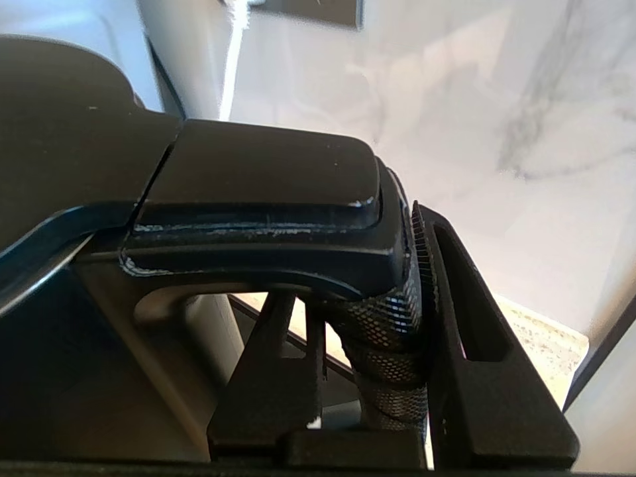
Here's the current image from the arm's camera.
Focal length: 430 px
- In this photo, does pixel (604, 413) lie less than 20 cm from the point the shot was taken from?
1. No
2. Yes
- 1
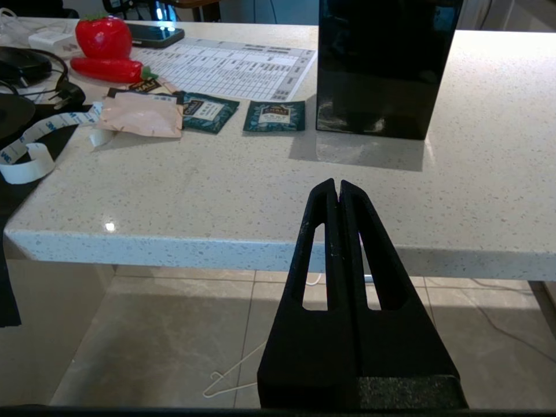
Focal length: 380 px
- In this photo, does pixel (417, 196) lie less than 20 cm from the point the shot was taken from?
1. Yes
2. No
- 2
